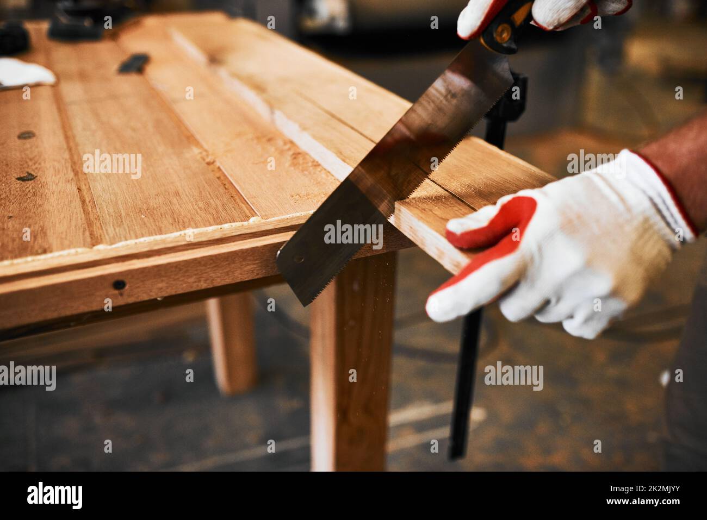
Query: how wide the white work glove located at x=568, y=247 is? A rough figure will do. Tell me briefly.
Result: The white work glove located at x=568, y=247: about 119mm.
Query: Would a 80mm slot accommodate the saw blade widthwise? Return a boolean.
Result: True
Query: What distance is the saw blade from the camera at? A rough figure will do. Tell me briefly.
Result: Close to 745mm.
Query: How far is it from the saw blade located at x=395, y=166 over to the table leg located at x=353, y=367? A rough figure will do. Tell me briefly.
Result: Around 300mm.
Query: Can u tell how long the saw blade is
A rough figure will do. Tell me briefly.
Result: Somewhere around 265mm.
